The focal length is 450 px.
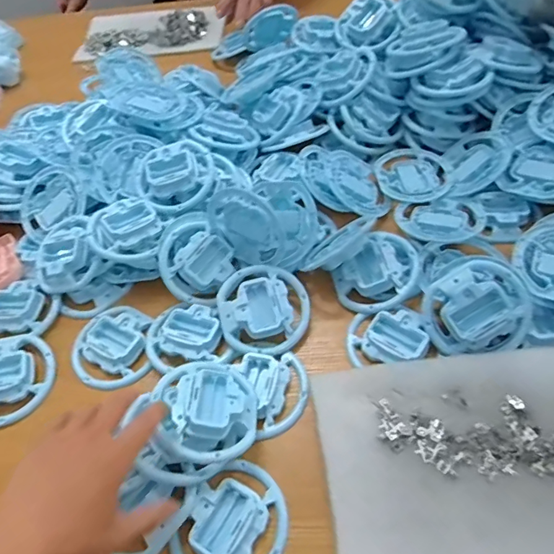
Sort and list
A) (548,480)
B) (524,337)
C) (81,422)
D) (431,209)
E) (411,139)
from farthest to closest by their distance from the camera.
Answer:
1. (411,139)
2. (431,209)
3. (524,337)
4. (548,480)
5. (81,422)

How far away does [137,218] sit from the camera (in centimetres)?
54.8

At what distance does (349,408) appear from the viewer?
1.458ft

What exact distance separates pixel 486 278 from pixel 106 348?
412mm

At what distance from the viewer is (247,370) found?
47.6cm

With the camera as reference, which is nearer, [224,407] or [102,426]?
[102,426]

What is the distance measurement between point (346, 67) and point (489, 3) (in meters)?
0.21

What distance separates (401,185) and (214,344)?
0.33m

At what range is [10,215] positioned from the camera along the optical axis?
2.113 feet

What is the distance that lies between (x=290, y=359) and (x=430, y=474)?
0.17 meters

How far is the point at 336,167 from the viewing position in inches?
24.02

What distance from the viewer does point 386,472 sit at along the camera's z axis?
40.8cm

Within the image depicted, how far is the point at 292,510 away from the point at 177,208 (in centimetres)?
36.1

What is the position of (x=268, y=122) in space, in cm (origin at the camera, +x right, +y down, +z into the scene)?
(-1.3, -22.0, 64.4)

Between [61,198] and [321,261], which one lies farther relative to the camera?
[61,198]

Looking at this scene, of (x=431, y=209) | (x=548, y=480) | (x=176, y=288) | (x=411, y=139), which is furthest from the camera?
(x=411, y=139)

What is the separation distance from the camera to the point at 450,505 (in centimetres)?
39.0

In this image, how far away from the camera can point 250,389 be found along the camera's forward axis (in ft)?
1.50

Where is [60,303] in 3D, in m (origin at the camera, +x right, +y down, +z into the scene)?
(-0.265, 0.033, 0.554)

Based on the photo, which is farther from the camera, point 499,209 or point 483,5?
point 483,5

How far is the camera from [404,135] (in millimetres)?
659

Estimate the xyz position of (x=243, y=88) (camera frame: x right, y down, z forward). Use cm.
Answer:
(-5.3, -29.3, 70.7)

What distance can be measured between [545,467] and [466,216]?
0.29 m
